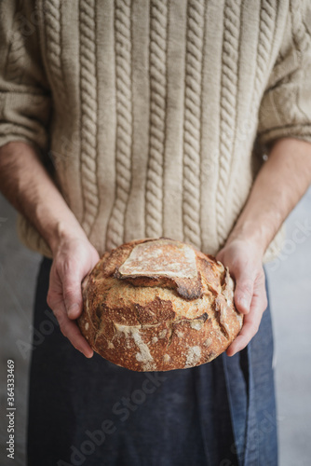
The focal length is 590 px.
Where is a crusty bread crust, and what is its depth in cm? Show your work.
Location: (158, 311)
Edge pixels: (84, 308), (240, 315)
Size in pixels = √((240 − 84)² + (315 − 308)²) = 156 px
True size ≈ 22.0 cm
Distance = focal length × true size ÷ size in pixels = 590 × 22.0 ÷ 156 = 83.2 cm
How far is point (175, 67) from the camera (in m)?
0.968
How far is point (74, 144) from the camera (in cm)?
101.8
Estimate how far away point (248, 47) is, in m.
0.958
